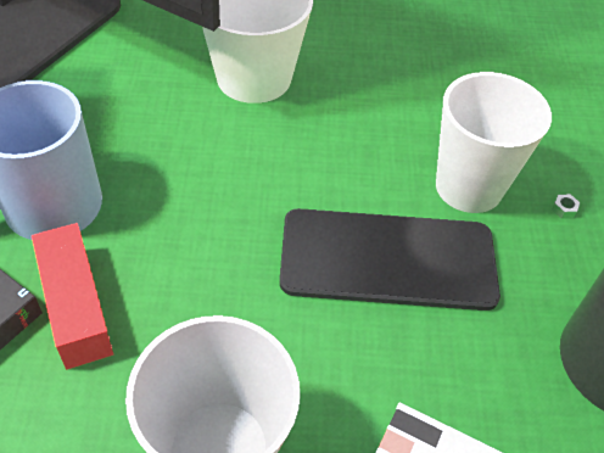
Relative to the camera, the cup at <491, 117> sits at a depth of 541 mm.
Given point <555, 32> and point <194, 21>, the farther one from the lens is point <555, 32>.
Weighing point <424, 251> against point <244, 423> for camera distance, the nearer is point <244, 423>.
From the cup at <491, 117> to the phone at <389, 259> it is 134 mm.
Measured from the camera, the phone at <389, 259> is 507 mm away.
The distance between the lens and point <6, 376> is 448 mm.
